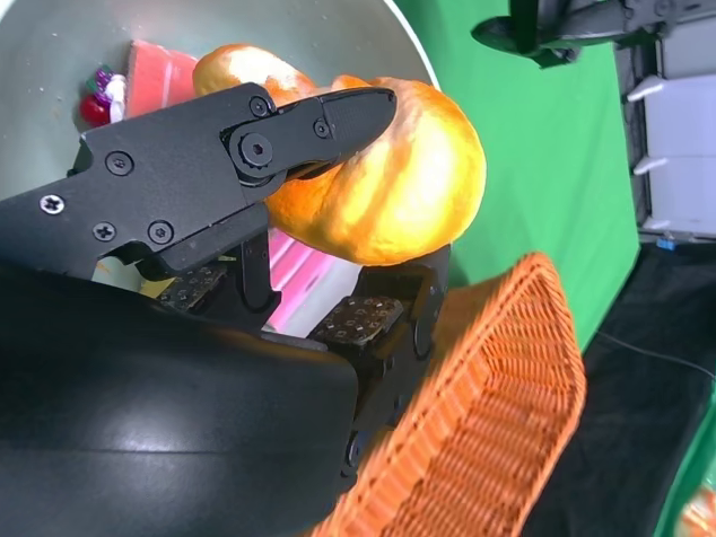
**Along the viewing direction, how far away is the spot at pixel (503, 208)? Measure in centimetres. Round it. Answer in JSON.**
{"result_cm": 42}

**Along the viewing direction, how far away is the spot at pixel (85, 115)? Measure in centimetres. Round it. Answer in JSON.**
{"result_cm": 20}

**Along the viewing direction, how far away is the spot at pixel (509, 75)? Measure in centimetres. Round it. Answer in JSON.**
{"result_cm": 40}

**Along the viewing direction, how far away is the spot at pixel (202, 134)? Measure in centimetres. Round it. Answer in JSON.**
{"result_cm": 10}

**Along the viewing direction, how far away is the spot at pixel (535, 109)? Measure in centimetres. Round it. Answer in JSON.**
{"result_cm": 43}

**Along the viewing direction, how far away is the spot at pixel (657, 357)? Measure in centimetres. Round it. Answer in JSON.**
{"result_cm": 80}

